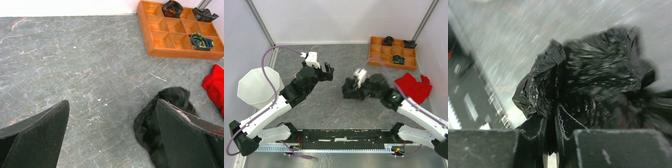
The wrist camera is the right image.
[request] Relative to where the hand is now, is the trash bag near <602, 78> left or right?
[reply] right
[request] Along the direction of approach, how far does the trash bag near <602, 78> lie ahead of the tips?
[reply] 3.3 centimeters
